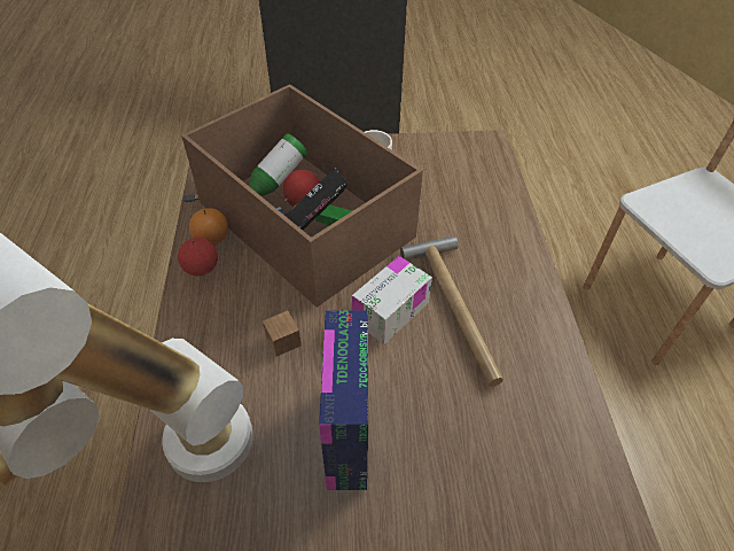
the box at (x=344, y=400) ↔ the hammer at (x=455, y=301) distance ... 392 mm.
viewer distance to the box at (x=344, y=400) ... 705 mm.
lens-to-hammer at (x=455, y=301) distance ... 1035 mm.
depth reading for the bottle at (x=276, y=165) ... 1147 mm.
pixel (x=486, y=403) distance from the cube at (x=282, y=333) ... 348 mm.
